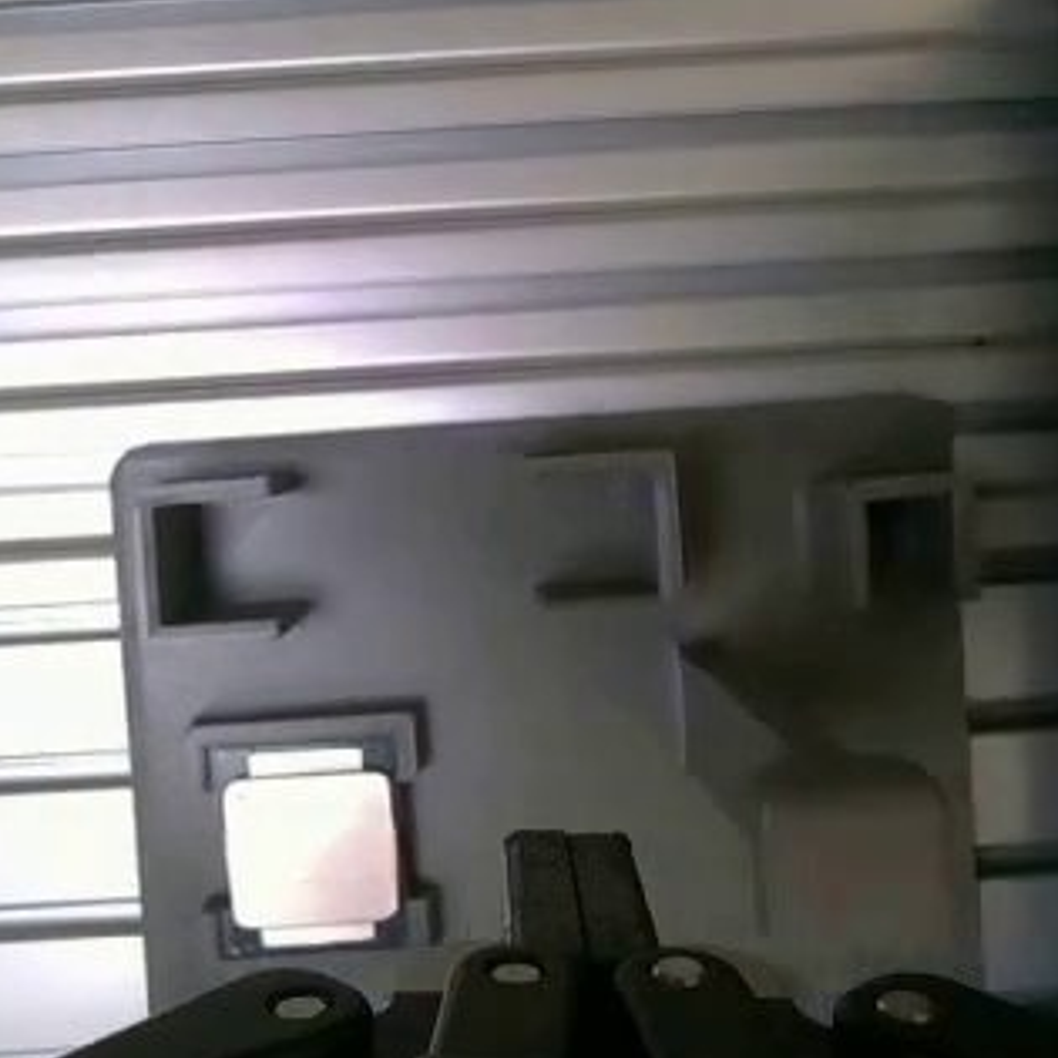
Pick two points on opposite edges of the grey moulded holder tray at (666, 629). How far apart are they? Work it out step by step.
Actual size: about 21.3 cm
Opposite edges: (133, 746), (961, 689)
Apparent size = sqrt((961 - 133)^2 + (746 - 689)^2) = 830 px
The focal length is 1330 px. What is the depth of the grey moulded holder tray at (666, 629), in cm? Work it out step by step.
Depth = focal length * actual size / apparent size = 1330 * 21.3 / 830 = 34.1 cm
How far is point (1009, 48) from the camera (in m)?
0.34
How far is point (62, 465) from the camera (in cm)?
34.3
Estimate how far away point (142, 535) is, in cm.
29.9
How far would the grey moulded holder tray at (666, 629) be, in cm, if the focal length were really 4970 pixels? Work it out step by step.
Depth = focal length * actual size / apparent size = 4970 * 21.3 / 830 = 127.5 cm
